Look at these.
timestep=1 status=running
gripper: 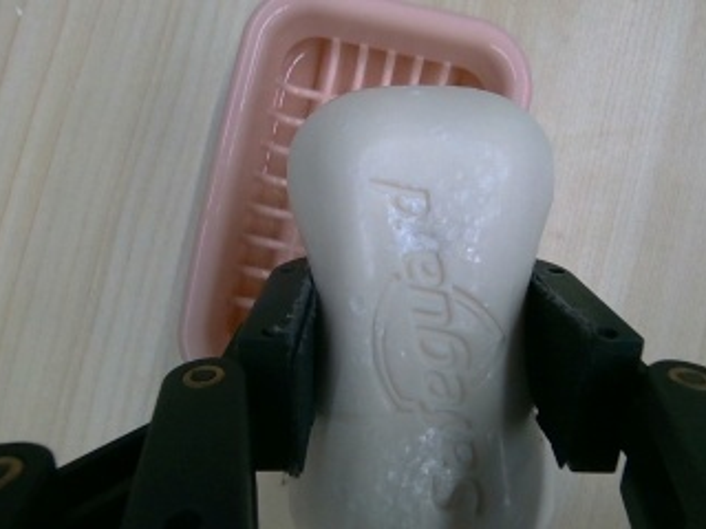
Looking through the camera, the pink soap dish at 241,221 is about 145 mm away.
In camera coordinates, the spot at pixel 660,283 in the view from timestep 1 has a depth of 164 mm.
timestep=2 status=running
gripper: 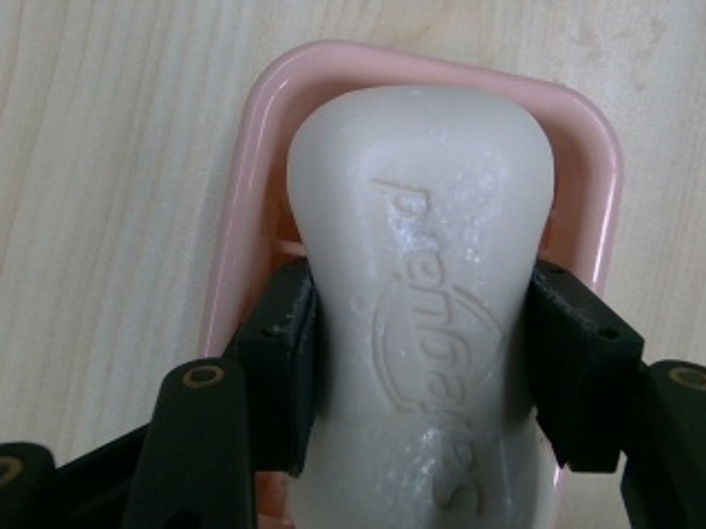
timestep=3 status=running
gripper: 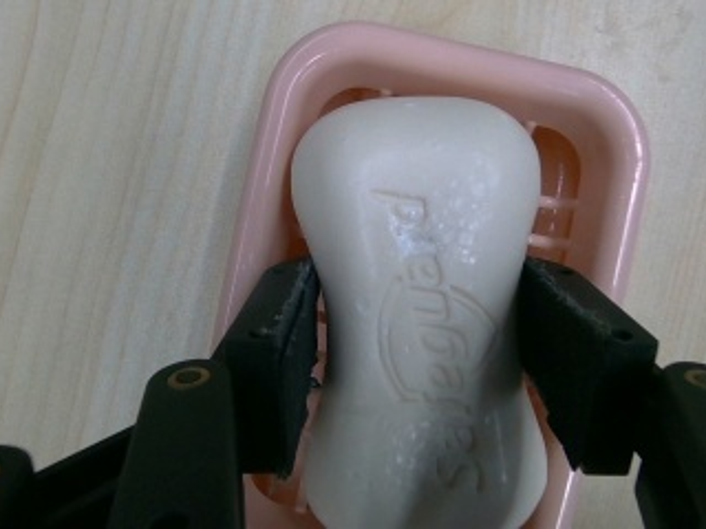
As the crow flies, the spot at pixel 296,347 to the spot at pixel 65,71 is 112 mm.
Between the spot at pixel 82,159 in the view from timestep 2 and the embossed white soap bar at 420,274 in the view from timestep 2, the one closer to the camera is the embossed white soap bar at 420,274 in the view from timestep 2.
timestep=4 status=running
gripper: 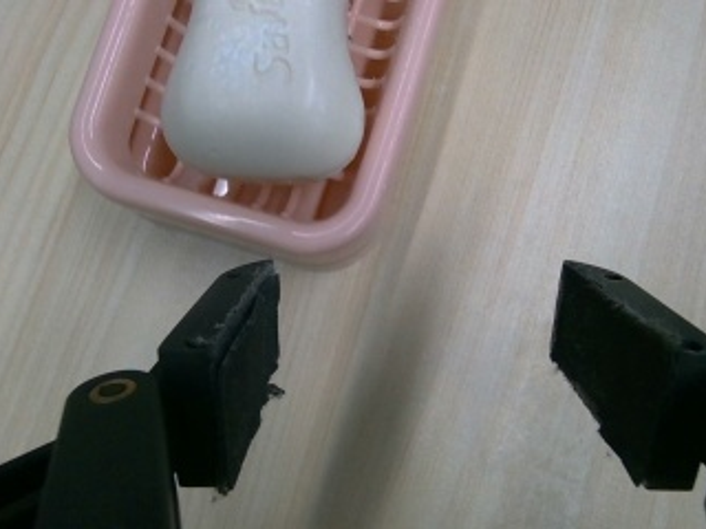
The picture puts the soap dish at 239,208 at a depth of 125 mm.
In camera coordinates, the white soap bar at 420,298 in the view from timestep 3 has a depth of 75 mm.
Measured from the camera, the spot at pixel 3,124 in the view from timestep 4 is 161 mm away.
